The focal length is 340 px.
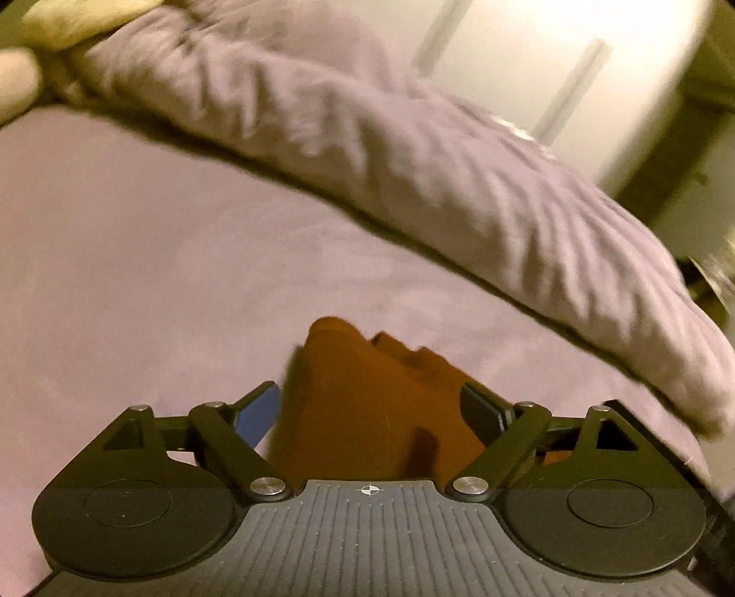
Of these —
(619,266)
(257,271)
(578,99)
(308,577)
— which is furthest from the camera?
(578,99)

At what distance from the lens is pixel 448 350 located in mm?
310

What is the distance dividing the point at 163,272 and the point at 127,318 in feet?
0.176

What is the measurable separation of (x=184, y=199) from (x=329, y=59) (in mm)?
395

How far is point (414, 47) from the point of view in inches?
60.72

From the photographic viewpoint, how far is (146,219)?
0.861 ft

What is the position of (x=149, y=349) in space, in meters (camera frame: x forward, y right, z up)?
(0.192, -0.145, -0.031)

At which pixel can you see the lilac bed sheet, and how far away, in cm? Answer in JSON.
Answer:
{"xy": [138, 276], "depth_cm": 22.3}

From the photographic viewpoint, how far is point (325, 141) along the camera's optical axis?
35.2 centimetres

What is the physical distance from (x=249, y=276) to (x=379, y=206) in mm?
182

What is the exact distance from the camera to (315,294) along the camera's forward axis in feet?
0.960

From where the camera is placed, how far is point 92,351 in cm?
16.8

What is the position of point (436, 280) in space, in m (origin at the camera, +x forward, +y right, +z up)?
(0.375, 0.075, 0.025)

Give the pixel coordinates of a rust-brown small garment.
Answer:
(368, 404)

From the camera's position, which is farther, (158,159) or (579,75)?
(579,75)

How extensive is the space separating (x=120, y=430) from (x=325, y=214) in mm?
337

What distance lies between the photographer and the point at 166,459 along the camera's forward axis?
0.062 m

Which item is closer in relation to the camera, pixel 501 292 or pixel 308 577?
pixel 308 577

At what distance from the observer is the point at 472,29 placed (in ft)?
4.534
